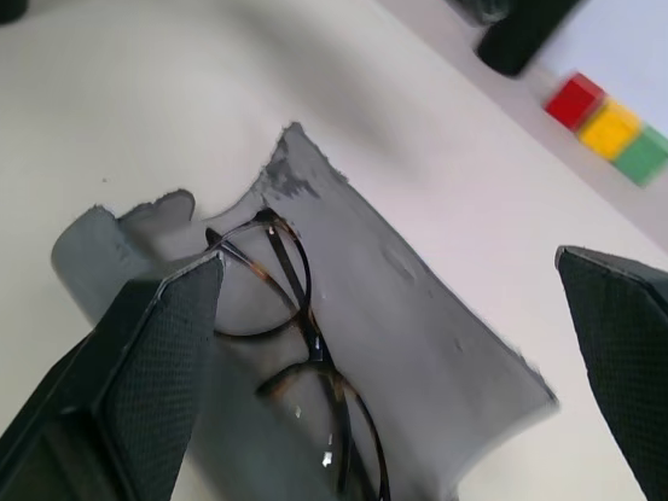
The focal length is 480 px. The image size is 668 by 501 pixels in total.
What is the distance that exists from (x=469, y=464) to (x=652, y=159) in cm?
42.1

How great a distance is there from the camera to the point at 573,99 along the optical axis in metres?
0.472

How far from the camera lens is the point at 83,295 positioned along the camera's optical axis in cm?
13.5

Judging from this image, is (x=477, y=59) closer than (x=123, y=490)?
No

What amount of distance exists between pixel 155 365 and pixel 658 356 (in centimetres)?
7.4

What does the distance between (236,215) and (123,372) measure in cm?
14.8

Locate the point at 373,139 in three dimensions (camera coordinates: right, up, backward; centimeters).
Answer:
(2.5, 7.1, -30.1)

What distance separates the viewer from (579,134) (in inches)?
18.79

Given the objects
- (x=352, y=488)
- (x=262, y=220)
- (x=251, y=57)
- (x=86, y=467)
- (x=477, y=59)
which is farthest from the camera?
(x=477, y=59)

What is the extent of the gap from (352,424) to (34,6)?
26.1 centimetres

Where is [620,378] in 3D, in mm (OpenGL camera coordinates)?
(48, -22, -79)

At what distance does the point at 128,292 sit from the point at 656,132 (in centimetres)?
54.1

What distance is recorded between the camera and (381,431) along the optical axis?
166mm

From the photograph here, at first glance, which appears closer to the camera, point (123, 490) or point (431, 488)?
point (123, 490)

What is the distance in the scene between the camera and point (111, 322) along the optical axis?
6.8 cm

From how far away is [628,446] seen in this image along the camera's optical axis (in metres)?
0.077

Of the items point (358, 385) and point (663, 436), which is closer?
point (663, 436)

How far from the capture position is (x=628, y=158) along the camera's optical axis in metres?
0.463

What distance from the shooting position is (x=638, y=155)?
457mm

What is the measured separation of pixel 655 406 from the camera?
0.230 feet

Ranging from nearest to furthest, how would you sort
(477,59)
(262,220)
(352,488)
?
(352,488) → (262,220) → (477,59)

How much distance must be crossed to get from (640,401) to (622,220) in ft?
1.253

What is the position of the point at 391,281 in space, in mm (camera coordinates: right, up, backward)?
(23, -12, -187)
